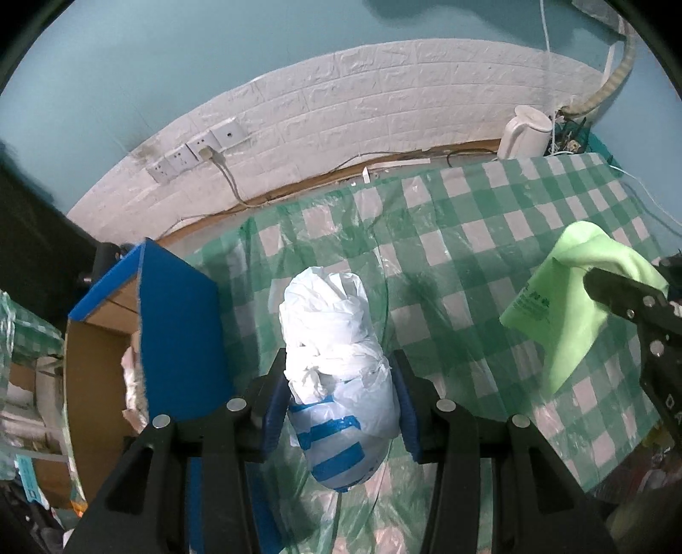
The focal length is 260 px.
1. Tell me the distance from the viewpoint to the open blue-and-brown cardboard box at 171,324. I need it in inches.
Maybe 7.1 inches.
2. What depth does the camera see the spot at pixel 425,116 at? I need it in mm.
Roughly 605 millimetres from the viewpoint.
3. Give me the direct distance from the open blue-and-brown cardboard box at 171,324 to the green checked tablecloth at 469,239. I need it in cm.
29.2 centimetres or so.
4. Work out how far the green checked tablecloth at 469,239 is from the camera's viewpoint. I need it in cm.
That's 24.6 centimetres.
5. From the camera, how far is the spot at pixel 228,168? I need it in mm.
It's roughly 671 millimetres from the lens.
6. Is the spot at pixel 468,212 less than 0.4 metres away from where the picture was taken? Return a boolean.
true
